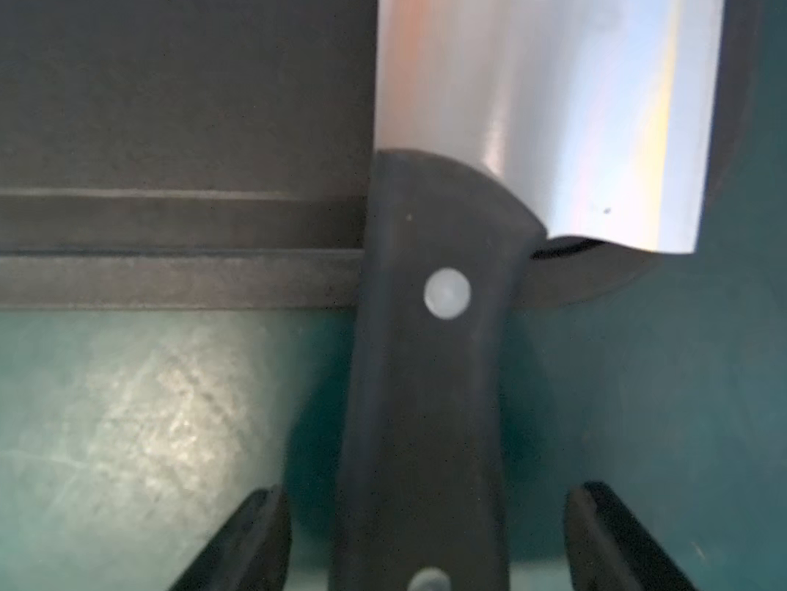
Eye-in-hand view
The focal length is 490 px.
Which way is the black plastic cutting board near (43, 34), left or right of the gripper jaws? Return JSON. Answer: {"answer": "left"}
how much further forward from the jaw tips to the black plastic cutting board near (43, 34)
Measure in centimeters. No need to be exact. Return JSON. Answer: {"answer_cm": 3}
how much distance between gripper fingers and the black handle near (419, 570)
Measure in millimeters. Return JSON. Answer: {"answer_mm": 14}
